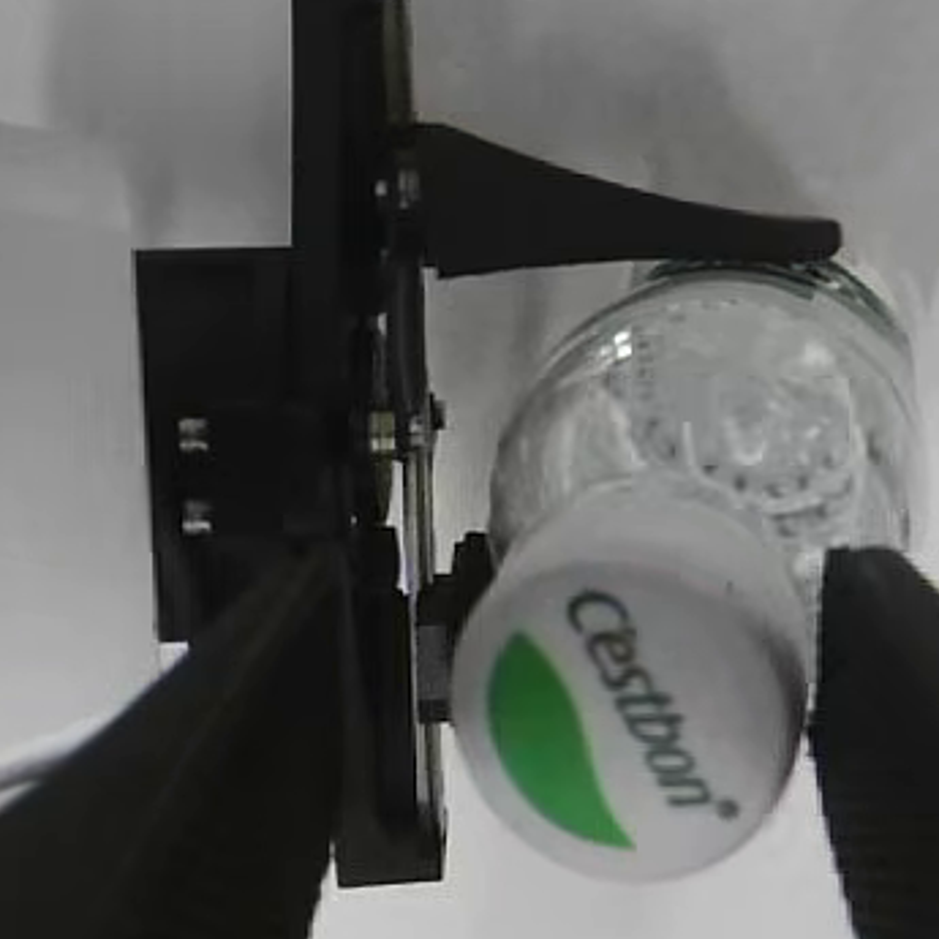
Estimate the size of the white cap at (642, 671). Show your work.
True size ≈ 3.3 cm
Edges: (550, 857), (722, 513)
Apparent size = √((722 − 550)² + (857 − 513)²) = 385 px
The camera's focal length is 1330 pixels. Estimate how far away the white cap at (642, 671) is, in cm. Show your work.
Depth = focal length × true size ÷ apparent size = 1330 × 3.3 ÷ 385 = 11.4 cm
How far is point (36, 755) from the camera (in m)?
0.143
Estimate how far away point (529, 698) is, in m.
0.112
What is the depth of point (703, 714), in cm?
10.9
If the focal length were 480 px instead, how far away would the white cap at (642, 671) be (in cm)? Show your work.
Depth = focal length × true size ÷ apparent size = 480 × 3.3 ÷ 385 = 4.1 cm
